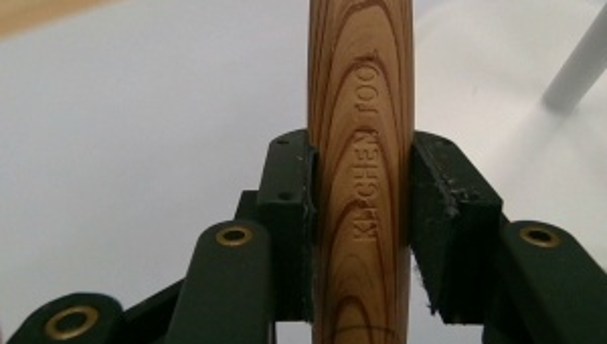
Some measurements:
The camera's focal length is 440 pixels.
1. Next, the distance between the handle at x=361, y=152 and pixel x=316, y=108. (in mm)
13
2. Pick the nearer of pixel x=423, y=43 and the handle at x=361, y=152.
handle at x=361, y=152
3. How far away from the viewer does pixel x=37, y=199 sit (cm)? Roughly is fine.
25
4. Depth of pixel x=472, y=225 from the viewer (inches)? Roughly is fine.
3
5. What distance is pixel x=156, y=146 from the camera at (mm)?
269
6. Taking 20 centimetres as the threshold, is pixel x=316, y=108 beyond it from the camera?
nope
